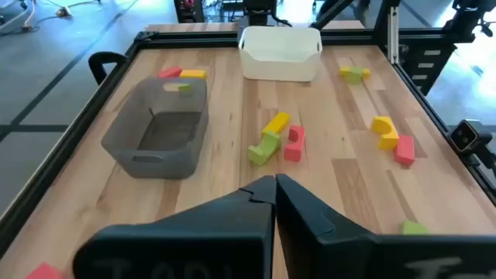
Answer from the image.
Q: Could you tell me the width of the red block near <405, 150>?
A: Roughly 3.3 cm
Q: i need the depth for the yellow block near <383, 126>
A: Roughly 48.1 cm
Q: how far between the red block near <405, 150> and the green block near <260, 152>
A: Roughly 25.7 cm
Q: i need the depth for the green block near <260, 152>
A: Roughly 43.5 cm
